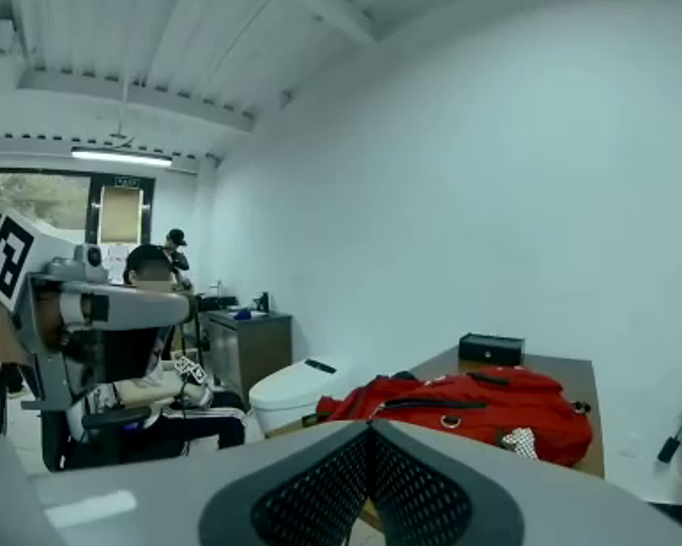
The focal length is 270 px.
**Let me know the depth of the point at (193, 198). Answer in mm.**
3908 mm

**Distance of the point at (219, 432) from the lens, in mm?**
1027 mm

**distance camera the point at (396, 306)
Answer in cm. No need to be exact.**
142 cm

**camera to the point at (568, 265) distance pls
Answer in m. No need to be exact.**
0.83 m

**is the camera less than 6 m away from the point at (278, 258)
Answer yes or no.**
yes

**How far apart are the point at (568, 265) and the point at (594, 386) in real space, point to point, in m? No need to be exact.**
0.48 m

